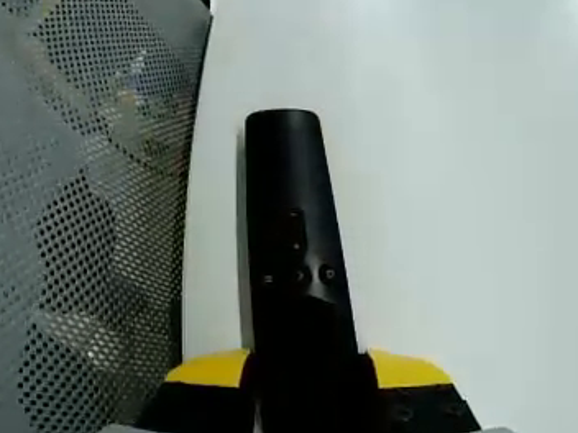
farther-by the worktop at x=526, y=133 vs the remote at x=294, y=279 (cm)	4.5
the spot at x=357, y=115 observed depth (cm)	18.1
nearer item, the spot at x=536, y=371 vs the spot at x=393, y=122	spot at x=536, y=371
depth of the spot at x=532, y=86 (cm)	18.8
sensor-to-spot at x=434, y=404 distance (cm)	7.3
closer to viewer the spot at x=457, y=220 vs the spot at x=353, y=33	spot at x=457, y=220
